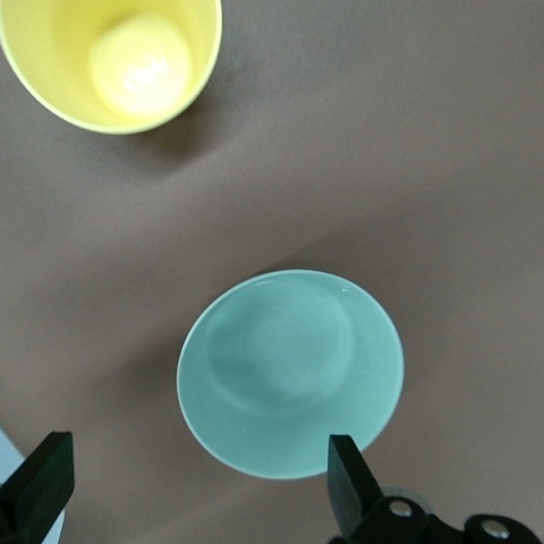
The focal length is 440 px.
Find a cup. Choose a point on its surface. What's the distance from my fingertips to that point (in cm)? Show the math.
Where the fingertips would meet: at (202, 442), depth: about 16.4 cm
Cup: at (117, 67), depth: about 22.4 cm
Ahead = object depth - fingertip depth = 22.4 - 16.4 = 6.0 cm
Right of the fingertips: about -4.8 cm
Down from the fingertips: about -17.0 cm
Straight-line distance = sqrt(ahead^2 + right^2 + down^2) = sqrt(6.0^2 + (-4.8)^2 + (-17.0)^2) = 18.7 cm
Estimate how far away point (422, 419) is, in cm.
29.8
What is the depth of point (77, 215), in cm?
24.7
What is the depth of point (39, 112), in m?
0.232
